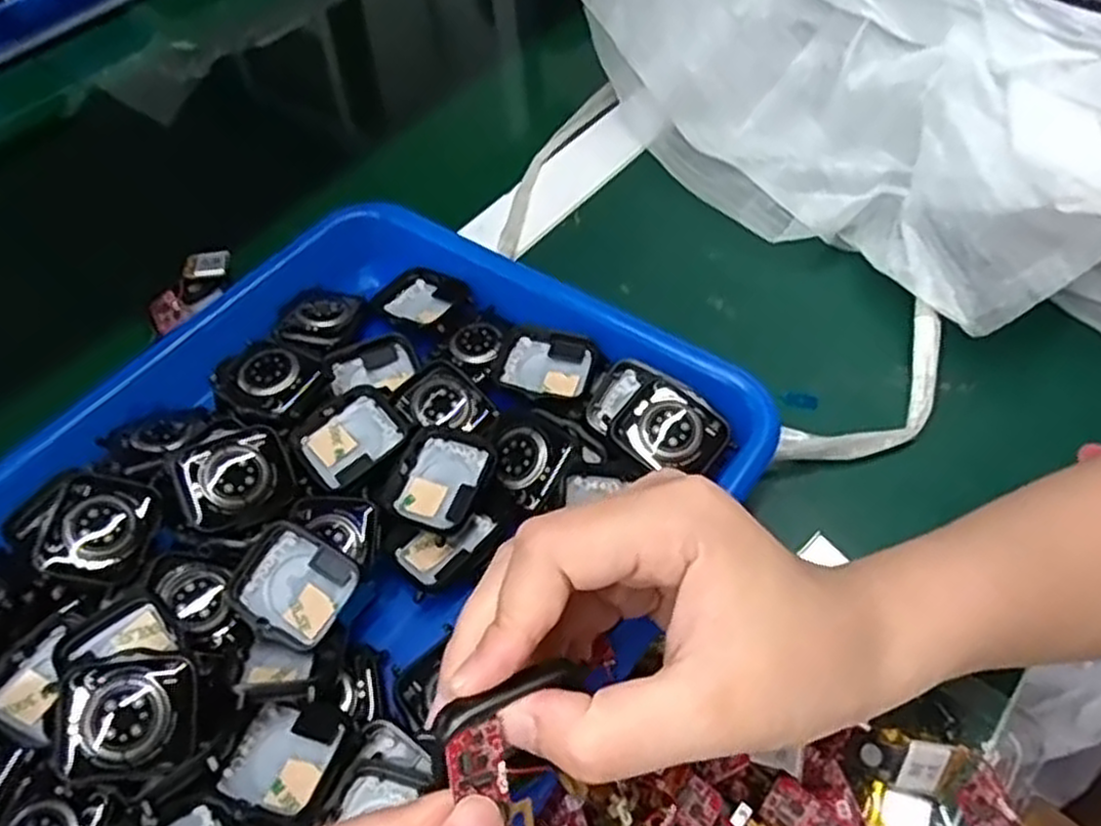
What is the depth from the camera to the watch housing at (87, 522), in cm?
29.3
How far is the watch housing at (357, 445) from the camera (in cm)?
32.4
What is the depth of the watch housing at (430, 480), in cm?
31.2
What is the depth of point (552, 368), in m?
0.340
